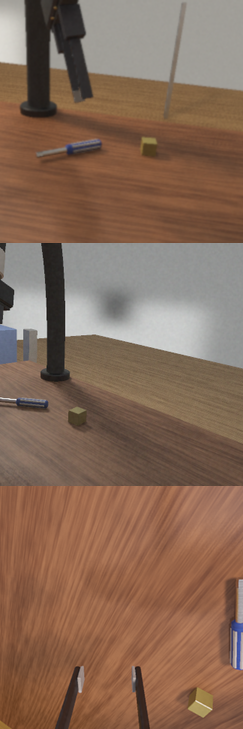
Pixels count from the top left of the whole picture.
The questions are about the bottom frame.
Query: What's the depth of the cube @ (201, 702) in this frame (cm)? Reply in plain English.
Result: Close to 31.9 centimetres.
Query: Tell me the distance from the viewpoint to the screwdriver @ (240, 629). [cm] Reply in plain English.
Result: I'd say 24.6 centimetres.
Query: What depth does the camera see point (47, 486) at (cm)? Reply in plain English.
Result: Depth: 27.4 centimetres.
Query: Need depth of point (224, 630) from the camera. [cm] Reply in plain English.
Result: I'd say 27.5 centimetres.
Query: Point (237, 636) — depth (cm)? Reply in plain English.
Result: That's 25.2 centimetres.
Query: What distance is point (150, 702) from the camera at (cm)? Reply in plain English.
Result: Its depth is about 40.6 centimetres.
